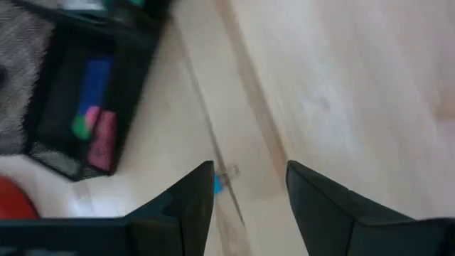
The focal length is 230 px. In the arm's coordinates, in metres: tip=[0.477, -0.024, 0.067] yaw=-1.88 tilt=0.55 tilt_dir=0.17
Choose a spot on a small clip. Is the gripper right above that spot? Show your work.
Small clip: at (227, 173)
Where the gripper would land: (265, 167)
Gap right in the image ≈ -0.028 m
Gap up in the image ≈ -0.004 m
Image right, in the arm's axes = (cos(yaw), sin(yaw)) = (cos(-1.88), sin(-1.88)) = (-0.304, -0.953)
Image up, in the arm's axes = (-sin(yaw), cos(yaw)) = (0.953, -0.304)
Move = gap right × image right + gap up × image up = -0.028 × (-0.304, -0.953) + (-0.004) × (0.953, -0.304) = (0.005, 0.028) m
Target = tip + move = (0.477, -0.024) + (0.005, 0.028) = (0.482, 0.004) m
Length of the move = √(0.005² + 0.028²) = 0.028 m
Lined up (within 0.02 m)? 0.028 ≥ 0.02, so no
